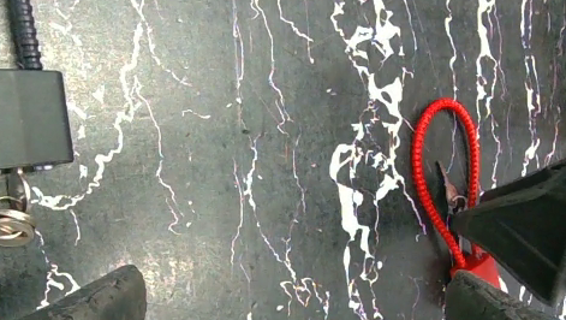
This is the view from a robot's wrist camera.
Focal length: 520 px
depth of pixel x=141, y=191
(in millimeters) Return JSON.
Answer: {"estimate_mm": 210}
depth of the boxy matte black lock at x=6, y=120
(in millimeters) Return JSON.
Answer: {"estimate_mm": 168}
depth of pixel x=475, y=63
(in millimeters) Return JSON.
Answer: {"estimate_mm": 346}
depth of pixel x=203, y=307
(in millimeters) Return JSON.
Answer: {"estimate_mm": 226}
